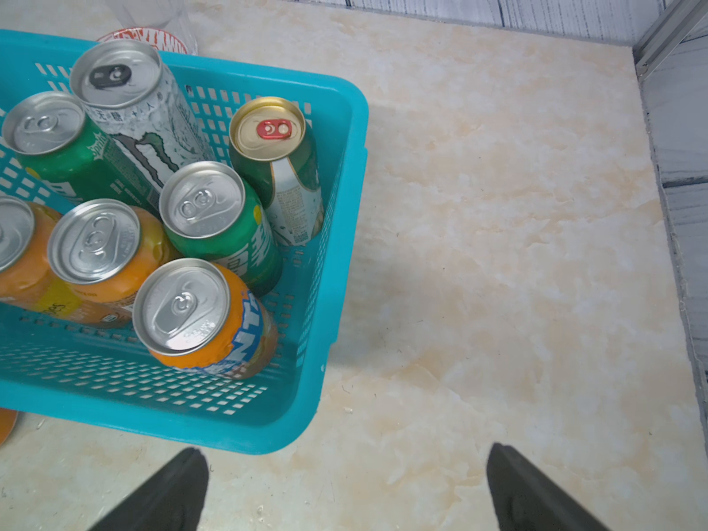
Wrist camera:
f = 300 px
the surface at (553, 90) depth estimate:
39 centimetres
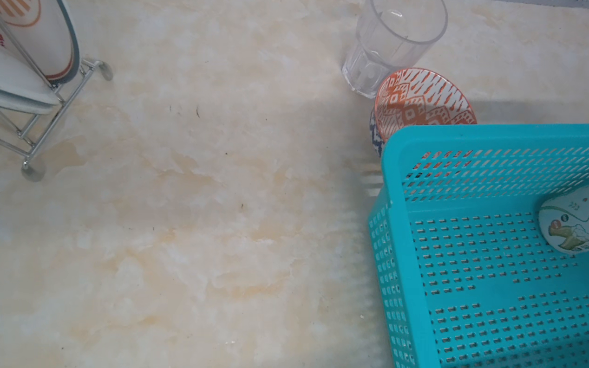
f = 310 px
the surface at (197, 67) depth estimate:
35 centimetres
